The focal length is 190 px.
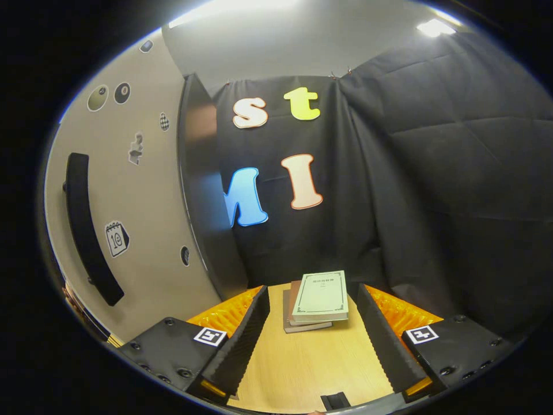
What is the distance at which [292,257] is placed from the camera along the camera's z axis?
0.871 meters

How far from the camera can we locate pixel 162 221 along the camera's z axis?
0.281 m

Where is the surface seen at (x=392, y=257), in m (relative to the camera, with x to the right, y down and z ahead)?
(0.485, 0.247, 0.640)

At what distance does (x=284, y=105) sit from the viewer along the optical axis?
86.4cm

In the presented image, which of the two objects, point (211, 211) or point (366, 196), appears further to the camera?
point (366, 196)

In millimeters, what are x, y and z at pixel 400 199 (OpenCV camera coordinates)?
(481, -41, 598)

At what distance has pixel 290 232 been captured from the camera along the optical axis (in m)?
0.871

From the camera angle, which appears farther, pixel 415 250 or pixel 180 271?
pixel 415 250

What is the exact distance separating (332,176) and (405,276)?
24.85 inches

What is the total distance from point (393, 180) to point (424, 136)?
24.3 cm

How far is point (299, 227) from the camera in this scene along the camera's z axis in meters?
0.871

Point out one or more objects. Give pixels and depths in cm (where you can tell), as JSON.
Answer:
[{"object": "tabletop", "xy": [311, 369]}, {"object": "books", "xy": [317, 300], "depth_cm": 46.4}, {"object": "door", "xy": [116, 189]}]

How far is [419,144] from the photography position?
1.530 feet

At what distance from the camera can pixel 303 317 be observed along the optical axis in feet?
1.375

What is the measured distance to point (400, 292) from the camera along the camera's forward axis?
58.9 cm

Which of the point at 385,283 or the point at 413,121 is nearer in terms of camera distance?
the point at 413,121

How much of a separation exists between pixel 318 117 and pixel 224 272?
0.914 m

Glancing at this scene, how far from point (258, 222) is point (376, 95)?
87.4cm
